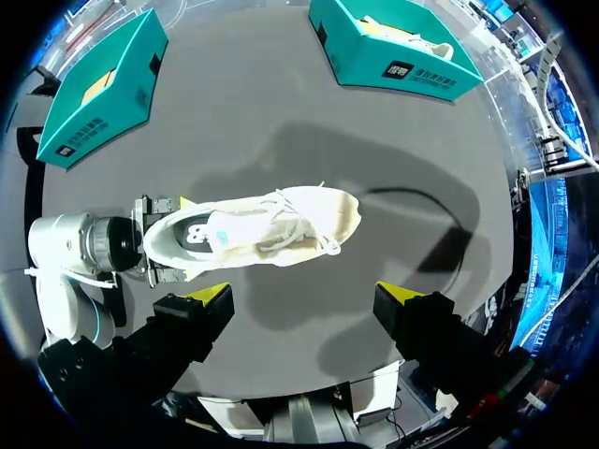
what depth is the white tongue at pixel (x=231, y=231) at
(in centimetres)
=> 20.9 cm.
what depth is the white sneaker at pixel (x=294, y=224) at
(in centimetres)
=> 22.7 cm.
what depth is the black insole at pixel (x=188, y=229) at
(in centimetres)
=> 24.6 cm.
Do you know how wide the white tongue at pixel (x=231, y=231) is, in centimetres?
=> The white tongue at pixel (x=231, y=231): about 3.6 cm.
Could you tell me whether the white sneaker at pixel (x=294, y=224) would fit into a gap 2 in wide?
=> nope
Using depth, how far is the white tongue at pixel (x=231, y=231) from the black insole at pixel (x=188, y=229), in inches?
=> Around 3.5 in.
